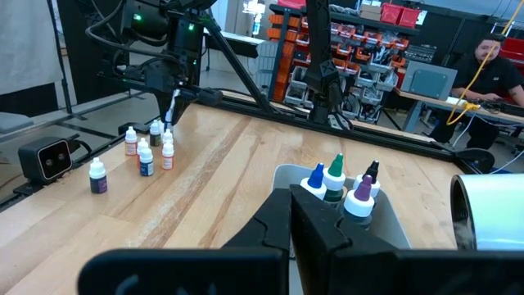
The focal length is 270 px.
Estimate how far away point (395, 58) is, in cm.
199.4
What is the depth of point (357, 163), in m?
0.57
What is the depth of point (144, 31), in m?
0.42
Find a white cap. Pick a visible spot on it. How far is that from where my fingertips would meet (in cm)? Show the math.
Where the fingertips would meet: pixel (288, 193), depth ≈ 10.9 cm
White cap: pixel (97, 170), depth ≈ 33.8 cm
Ahead = object depth - fingertip depth = 33.8 - 10.9 = 22.9 cm
Right of the fingertips ≈ -22.4 cm
Down from the fingertips ≈ 1.0 cm
Straight-line distance = √(ahead² + right² + down²) = √(22.9² + (-22.4)² + 1.0²) = 32.0 cm
